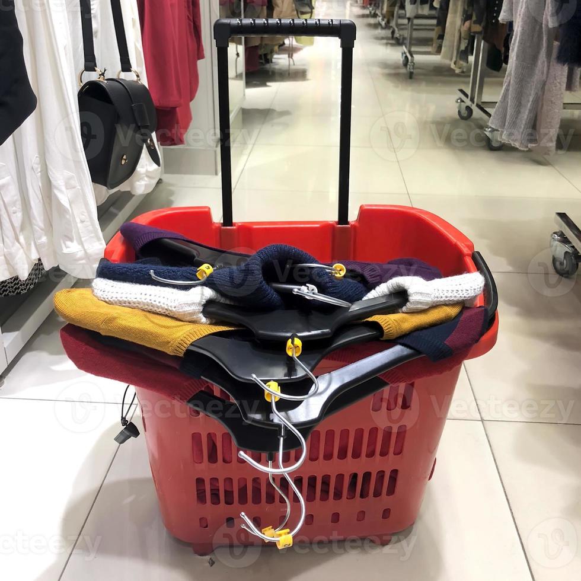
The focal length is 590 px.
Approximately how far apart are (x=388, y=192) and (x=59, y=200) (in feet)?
4.25

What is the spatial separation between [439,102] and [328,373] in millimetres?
3116

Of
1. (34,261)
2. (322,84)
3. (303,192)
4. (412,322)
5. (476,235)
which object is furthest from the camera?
(322,84)

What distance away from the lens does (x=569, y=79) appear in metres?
1.52

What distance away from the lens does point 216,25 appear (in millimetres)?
774

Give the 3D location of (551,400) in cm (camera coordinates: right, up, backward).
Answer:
(48, -20, -110)

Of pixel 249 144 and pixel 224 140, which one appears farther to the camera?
pixel 249 144

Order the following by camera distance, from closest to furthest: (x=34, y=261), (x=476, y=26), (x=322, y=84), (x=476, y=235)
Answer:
(x=34, y=261) < (x=476, y=235) < (x=476, y=26) < (x=322, y=84)

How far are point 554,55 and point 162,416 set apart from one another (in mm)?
1350

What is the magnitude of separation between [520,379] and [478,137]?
1.81 m

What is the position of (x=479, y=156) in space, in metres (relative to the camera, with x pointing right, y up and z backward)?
(0.79, 0.56, -2.47)

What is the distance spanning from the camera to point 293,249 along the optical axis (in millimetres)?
646

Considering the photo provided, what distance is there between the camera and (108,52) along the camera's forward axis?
4.21ft

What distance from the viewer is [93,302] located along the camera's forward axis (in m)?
0.60

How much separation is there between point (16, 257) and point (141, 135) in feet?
1.20

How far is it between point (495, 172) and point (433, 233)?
1584 millimetres

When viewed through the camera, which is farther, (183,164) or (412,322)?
(183,164)

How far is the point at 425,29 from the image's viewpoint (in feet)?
17.1

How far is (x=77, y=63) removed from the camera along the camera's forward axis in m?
1.19

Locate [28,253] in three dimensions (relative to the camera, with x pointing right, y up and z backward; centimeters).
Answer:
(-47, 7, -106)

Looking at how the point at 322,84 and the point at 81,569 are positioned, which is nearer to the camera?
the point at 81,569

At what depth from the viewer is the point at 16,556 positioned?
79 centimetres

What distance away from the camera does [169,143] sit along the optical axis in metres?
1.65
